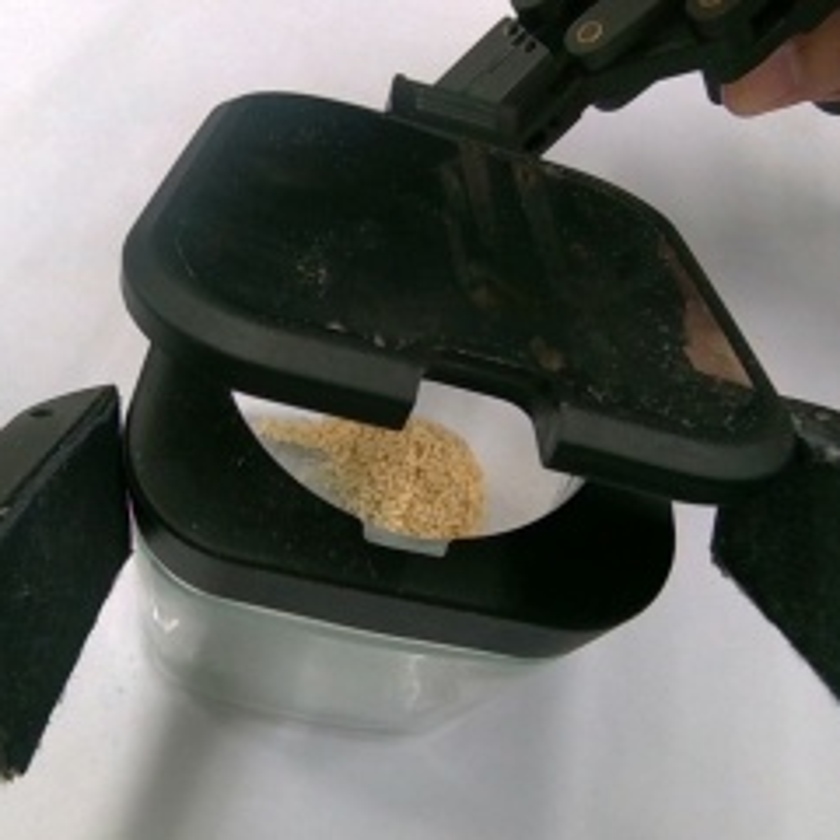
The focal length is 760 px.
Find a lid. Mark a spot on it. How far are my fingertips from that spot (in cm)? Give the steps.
Where the fingertips would meet: at (414, 433), depth: about 11.2 cm
Lid: at (369, 253), depth: about 8.3 cm
Ahead = object depth - fingertip depth = 8.3 - 11.2 = -2.9 cm
Right of the fingertips: about -0.7 cm
Down from the fingertips: about -2.0 cm
Total distance = sqrt(ahead^2 + right^2 + down^2) = sqrt((-2.9)^2 + (-0.7)^2 + (-2.0)^2) = 3.6 cm
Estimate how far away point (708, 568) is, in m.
0.199
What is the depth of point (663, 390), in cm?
7.9
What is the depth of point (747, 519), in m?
0.095
